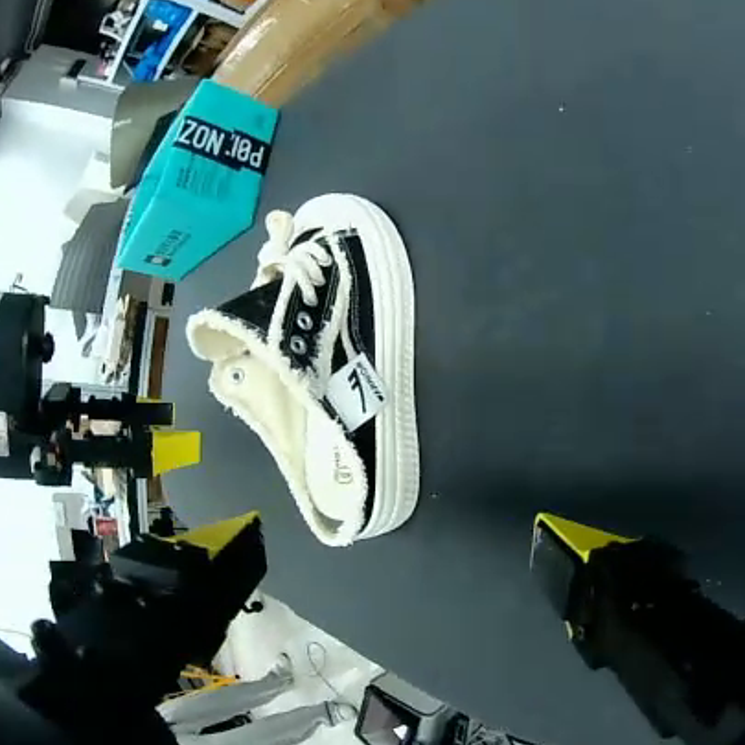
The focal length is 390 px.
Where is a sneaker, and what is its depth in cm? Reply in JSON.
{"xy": [308, 352], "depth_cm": 21.8}
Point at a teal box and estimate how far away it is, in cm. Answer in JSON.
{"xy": [197, 188], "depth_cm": 40.9}
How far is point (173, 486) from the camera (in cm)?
59.0
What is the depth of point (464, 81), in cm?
25.6
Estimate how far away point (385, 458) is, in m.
0.240
